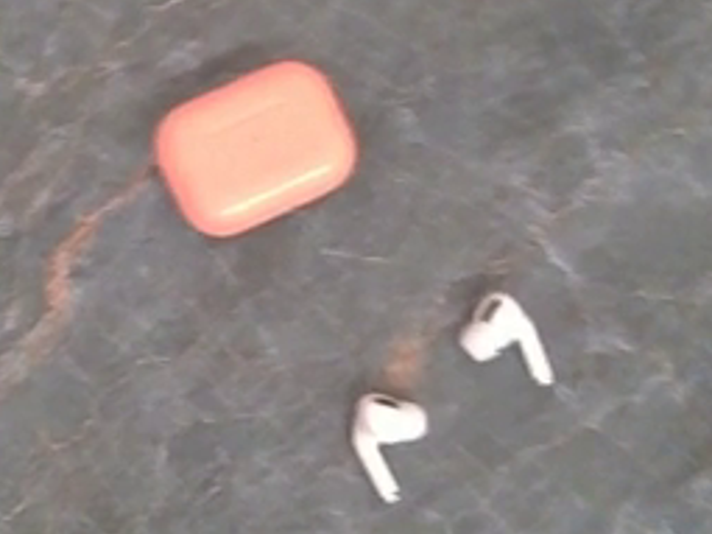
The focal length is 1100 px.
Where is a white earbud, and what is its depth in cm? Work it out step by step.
Location: (383, 417)
Edge pixels: (368, 473), (398, 400)
Apparent span = √((398 - 368)² + (473 - 400)²) = 79 px
Actual span ≈ 2.5 cm
Depth = focal length × actual span / apparent span = 1100 × 2.5 / 79 = 34.8 cm
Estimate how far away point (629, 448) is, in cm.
34.9
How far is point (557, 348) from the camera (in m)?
0.353
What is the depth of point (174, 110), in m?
0.346
